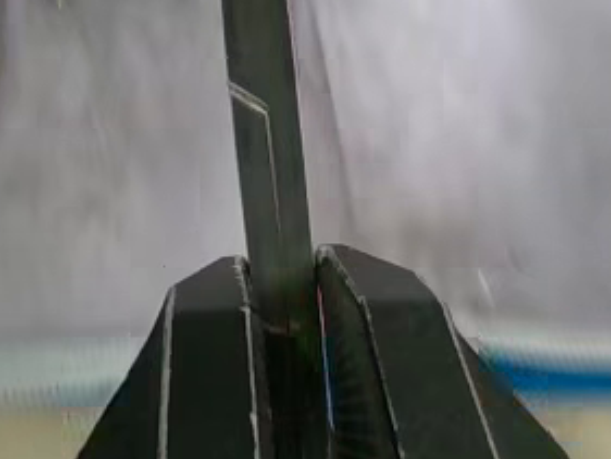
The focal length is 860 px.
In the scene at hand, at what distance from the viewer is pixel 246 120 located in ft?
0.393

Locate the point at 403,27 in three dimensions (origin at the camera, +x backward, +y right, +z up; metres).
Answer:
(-0.129, 0.014, 0.030)

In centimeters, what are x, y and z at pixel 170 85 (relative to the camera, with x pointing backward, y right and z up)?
(-12.1, -2.0, 2.1)

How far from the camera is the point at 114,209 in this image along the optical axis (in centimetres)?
11.9

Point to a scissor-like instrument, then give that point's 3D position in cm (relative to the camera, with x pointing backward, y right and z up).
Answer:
(253,125), at (-12.0, -0.8, 1.5)

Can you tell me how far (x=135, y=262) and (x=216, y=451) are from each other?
6.0cm

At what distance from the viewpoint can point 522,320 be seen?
131 mm

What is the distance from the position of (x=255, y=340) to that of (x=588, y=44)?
86 millimetres

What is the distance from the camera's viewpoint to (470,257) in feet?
0.425

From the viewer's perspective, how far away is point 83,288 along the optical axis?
117 millimetres

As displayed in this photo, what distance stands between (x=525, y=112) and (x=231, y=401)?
83mm

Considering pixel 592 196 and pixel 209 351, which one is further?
pixel 592 196

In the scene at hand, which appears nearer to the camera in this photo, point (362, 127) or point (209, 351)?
point (209, 351)

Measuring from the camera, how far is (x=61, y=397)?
120mm

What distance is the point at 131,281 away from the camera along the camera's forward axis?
119 millimetres

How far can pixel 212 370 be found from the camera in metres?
0.070

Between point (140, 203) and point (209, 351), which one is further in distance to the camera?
point (140, 203)
